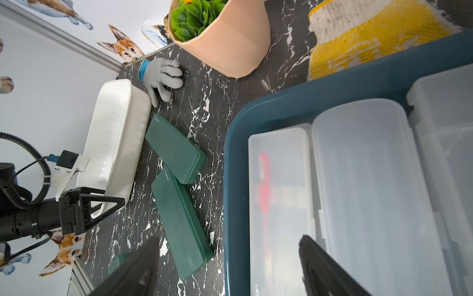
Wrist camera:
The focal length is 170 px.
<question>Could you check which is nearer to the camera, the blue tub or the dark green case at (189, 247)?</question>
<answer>the blue tub</answer>
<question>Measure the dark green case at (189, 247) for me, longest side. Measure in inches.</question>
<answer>7.6 inches</answer>
